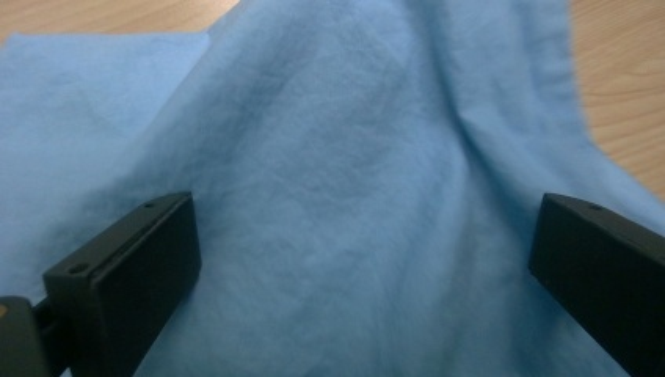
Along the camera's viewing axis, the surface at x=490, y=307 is 9.2 cm out.
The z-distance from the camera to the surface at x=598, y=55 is 14.7 cm.
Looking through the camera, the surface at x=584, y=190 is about 9.4 cm away.
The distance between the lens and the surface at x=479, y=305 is 9.2 cm.
